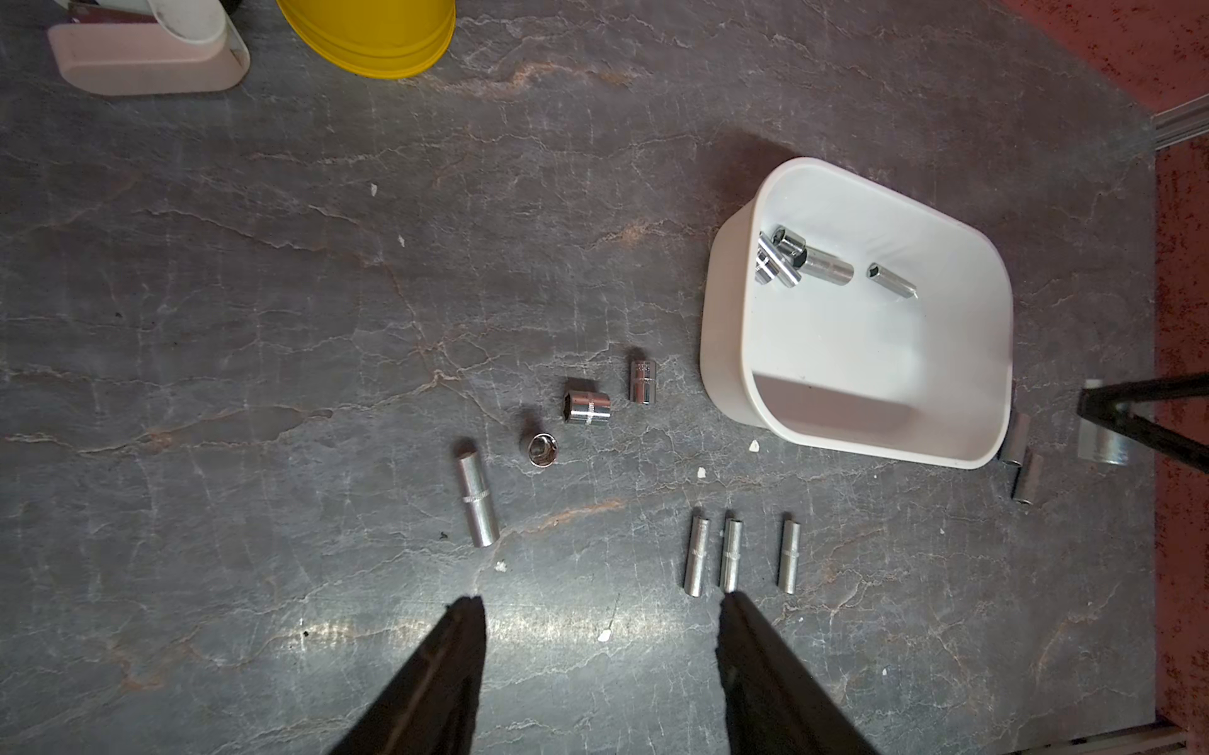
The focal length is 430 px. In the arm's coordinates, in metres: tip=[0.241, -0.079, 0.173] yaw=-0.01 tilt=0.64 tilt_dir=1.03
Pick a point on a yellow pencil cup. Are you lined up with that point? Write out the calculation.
Yellow pencil cup: pixel (380, 38)
Where the gripper would land if lowered vertically: (500, 488)
Error right in the picture ≈ -0.067 m
Error up in the picture ≈ 0.219 m
Picture right, in the arm's axes = (cos(yaw), sin(yaw)) = (cos(-0.01), sin(-0.01)) = (1.000, -0.010)
Picture up, in the arm's axes = (-sin(yaw), cos(yaw)) = (0.010, 1.000)
Move = error right × picture right + error up × picture up = -0.067 × (1.000, -0.010) + 0.219 × (0.010, 1.000) = (-0.065, 0.220) m
Goal = tip + move = (0.241, -0.079) + (-0.065, 0.220) = (0.176, 0.141) m
Distance to move = √((-0.065)² + 0.220²) = 0.229 m
Lined up (within 0.02 m)? 0.229 ≥ 0.02, so no
